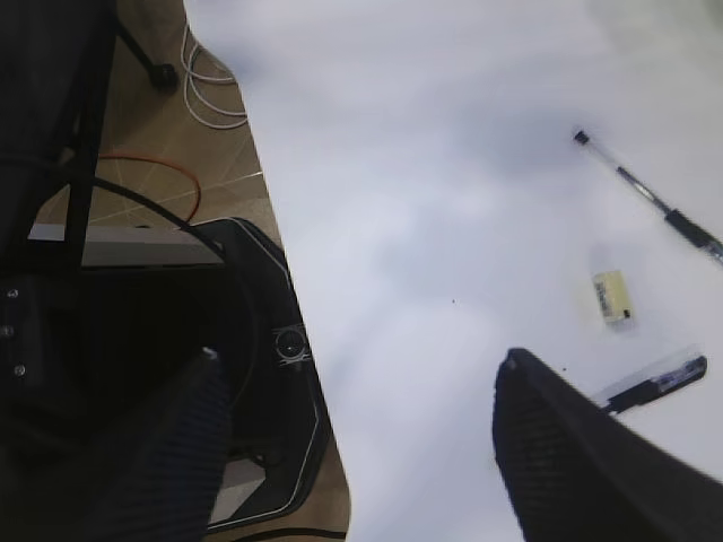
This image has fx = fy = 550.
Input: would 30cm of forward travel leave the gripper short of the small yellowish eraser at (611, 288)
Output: No
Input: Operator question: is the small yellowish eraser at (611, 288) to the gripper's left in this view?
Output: No
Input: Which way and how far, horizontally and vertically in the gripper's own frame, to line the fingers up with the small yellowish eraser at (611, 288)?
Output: Right 16.6cm, down 9.7cm
